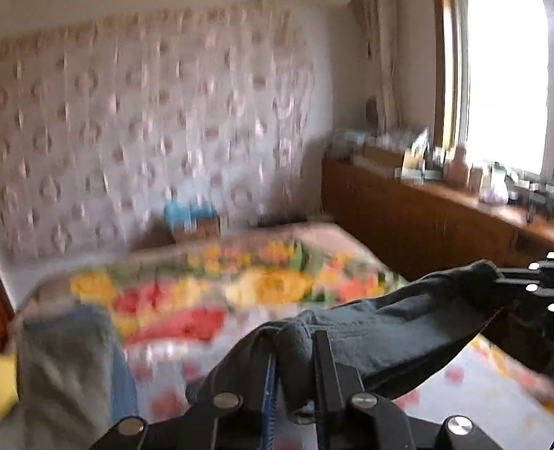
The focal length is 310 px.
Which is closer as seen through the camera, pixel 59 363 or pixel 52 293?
pixel 59 363

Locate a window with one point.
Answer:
(546, 79)

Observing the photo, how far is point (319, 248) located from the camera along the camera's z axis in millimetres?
1406

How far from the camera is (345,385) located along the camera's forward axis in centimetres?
8.2

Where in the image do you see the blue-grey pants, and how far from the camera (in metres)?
(379,334), 0.156 metres

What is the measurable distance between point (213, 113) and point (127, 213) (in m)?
0.837

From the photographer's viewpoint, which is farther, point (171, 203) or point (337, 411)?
point (171, 203)

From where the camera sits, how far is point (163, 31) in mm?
1575

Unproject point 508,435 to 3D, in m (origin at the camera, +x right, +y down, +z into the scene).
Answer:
(0.289, 0.254, 0.240)

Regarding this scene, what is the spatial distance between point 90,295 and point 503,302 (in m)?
1.252

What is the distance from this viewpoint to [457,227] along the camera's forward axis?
1.355 meters

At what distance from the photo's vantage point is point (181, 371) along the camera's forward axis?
0.394 metres

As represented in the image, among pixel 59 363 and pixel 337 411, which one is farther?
pixel 59 363

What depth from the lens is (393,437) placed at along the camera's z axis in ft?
0.185

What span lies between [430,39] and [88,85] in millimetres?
2149

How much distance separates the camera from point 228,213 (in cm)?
214.1

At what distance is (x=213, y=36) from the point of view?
1.715 m

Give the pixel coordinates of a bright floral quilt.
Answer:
(247, 283)

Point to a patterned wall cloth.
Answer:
(136, 126)

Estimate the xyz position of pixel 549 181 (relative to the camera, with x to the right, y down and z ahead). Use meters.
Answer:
(1.476, -0.294, 1.220)

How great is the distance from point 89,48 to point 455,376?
7.137 ft
